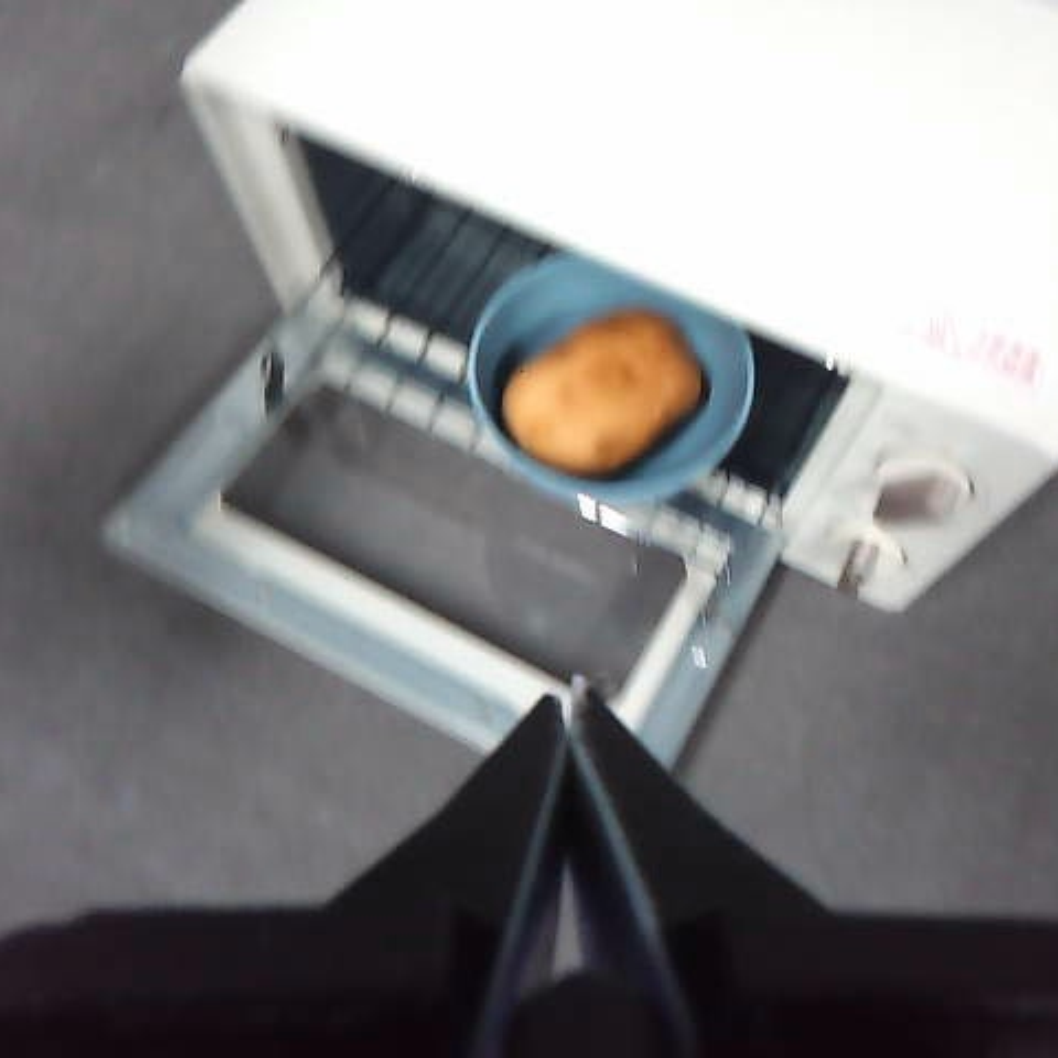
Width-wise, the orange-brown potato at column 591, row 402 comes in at 0.058 m.
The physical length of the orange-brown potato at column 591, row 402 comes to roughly 0.083 m.
